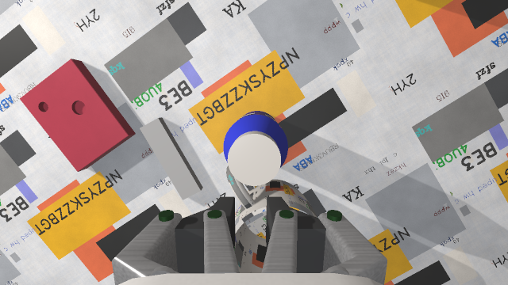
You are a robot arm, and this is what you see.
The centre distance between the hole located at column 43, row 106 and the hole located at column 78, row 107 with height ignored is 1.4 inches.
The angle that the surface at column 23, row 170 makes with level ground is 0°.
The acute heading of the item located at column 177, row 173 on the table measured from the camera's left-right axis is 62°.
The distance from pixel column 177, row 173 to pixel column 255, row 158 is 5.9 inches.
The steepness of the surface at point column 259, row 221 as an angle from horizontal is 0°.
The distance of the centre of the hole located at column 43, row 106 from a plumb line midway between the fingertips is 8.5 inches.
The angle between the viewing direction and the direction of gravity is 9°.
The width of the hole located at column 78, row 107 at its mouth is 0.6 inches.
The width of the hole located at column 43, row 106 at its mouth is 0.4 inches.
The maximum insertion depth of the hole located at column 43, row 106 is 0.2 inches.
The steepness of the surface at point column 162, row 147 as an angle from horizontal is 0°.
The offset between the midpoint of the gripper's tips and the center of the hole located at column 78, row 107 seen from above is 7.1 inches.
